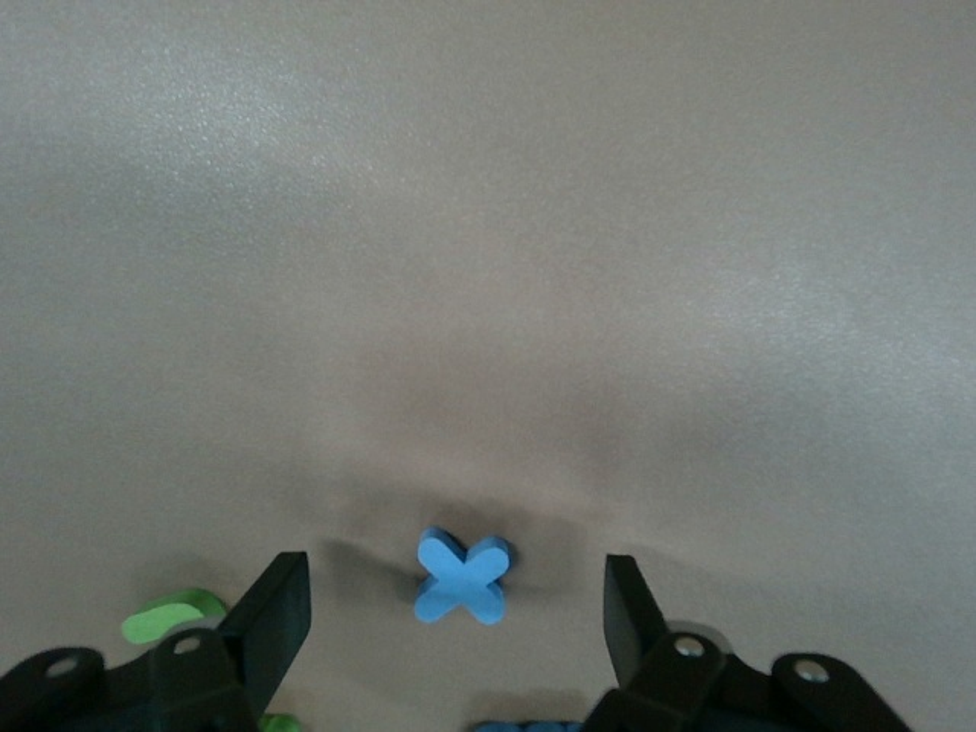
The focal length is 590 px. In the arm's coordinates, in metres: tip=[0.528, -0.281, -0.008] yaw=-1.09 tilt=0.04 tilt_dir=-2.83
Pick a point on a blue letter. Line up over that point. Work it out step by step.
Blue letter: at (462, 578)
Spot straight below the gripper: (455, 596)
Offset right in the image: about 0.002 m
Offset up in the image: about 0.009 m
Image right, in the arm's axes = (cos(yaw), sin(yaw)) = (cos(-1.09), sin(-1.09)) = (0.462, -0.887)
Image up, in the arm's axes = (-sin(yaw), cos(yaw)) = (0.887, 0.462)
Move = offset right * image right + offset up * image up = 0.002 * (0.462, -0.887) + 0.009 * (0.887, 0.462) = (0.009, 0.002) m
Goal = tip + move = (0.528, -0.281) + (0.009, 0.002) = (0.537, -0.279) m
Distance to move = sqrt(0.009^2 + 0.002^2) = 0.009 m
Lined up before the move (within 0.02 m)? 0.009 < 0.02, so yes
